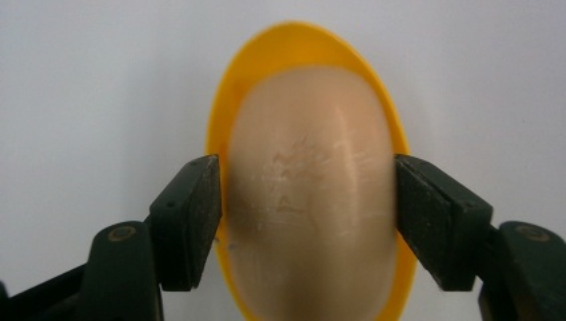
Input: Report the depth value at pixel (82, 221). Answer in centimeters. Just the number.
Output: 16.6
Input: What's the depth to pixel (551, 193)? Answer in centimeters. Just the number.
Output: 15.2
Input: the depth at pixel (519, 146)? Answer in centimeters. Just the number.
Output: 15.6
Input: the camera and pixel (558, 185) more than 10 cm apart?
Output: yes
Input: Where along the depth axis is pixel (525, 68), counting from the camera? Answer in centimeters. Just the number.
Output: 16.2
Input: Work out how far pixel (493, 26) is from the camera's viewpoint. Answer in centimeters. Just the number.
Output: 16.7
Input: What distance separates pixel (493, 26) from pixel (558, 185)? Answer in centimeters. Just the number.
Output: 9.5
